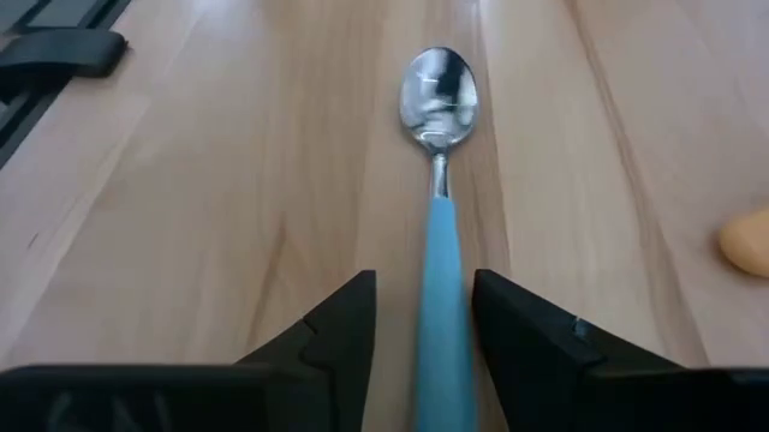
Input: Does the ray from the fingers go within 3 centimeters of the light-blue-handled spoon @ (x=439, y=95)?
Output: No.
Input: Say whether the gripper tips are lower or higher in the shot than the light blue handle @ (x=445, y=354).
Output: Higher.
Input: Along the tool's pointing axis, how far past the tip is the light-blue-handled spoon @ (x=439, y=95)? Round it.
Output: 4 centimeters.
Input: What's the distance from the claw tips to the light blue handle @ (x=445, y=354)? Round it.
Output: 2 centimeters.
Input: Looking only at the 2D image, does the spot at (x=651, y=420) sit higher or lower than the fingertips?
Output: Lower.
